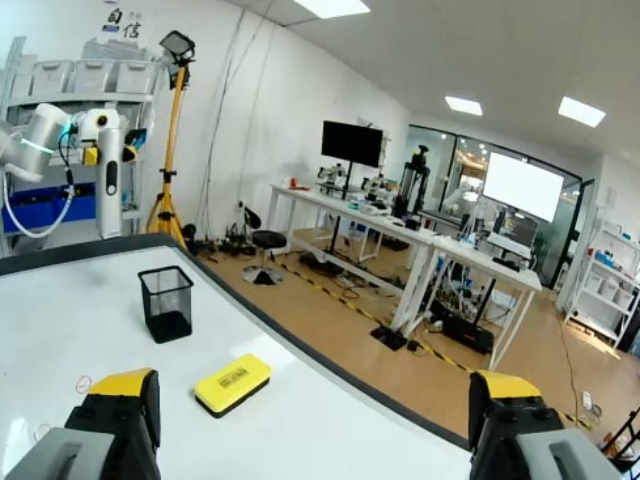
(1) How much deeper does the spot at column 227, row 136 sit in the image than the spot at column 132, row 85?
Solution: around 1.29 m
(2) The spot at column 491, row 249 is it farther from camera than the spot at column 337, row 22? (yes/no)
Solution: no
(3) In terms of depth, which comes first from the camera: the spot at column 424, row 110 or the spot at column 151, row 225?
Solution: the spot at column 151, row 225
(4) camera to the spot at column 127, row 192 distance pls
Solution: around 1.89 m
